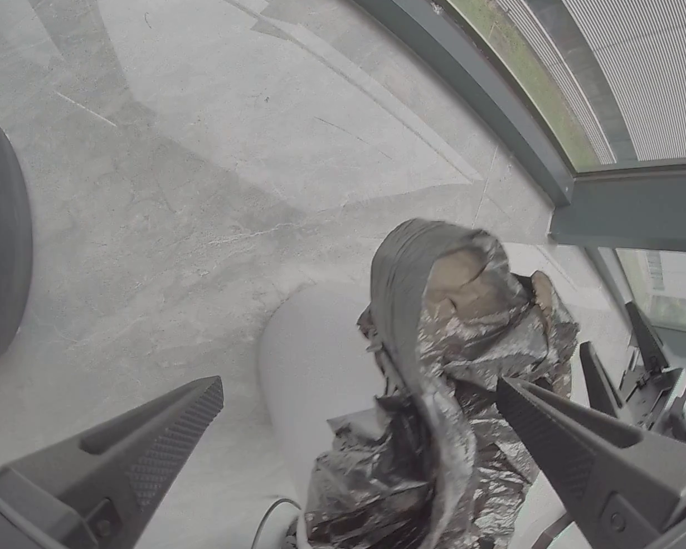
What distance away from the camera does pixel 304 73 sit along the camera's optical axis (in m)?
0.29

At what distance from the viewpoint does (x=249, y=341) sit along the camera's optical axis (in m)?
0.32

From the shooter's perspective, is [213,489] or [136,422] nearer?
[136,422]

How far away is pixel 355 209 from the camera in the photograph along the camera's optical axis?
35.3 centimetres

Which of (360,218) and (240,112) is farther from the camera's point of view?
(360,218)

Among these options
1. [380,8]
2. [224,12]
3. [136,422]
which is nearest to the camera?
[136,422]

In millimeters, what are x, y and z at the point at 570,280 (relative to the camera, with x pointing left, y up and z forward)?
(-611, -30, 652)

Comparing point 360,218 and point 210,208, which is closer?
point 210,208

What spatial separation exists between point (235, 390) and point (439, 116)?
470mm

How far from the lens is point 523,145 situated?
1.439 ft

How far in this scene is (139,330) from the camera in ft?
0.89

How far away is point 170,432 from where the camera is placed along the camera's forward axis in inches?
2.47

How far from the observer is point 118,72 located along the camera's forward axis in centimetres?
20.8

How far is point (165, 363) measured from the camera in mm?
287

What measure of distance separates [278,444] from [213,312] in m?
0.20

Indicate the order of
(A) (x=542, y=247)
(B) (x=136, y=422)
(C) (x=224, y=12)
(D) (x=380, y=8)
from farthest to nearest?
1. (A) (x=542, y=247)
2. (D) (x=380, y=8)
3. (C) (x=224, y=12)
4. (B) (x=136, y=422)

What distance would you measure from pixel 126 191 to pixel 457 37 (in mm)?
481

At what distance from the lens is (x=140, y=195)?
0.25 meters

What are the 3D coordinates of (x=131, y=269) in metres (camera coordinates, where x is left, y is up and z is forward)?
(0.215, 0.000, 0.258)

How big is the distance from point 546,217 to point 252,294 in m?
0.62

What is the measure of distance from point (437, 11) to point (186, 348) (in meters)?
0.55

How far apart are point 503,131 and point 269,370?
1.731ft

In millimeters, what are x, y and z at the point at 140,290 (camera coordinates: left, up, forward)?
(209, -20, 265)
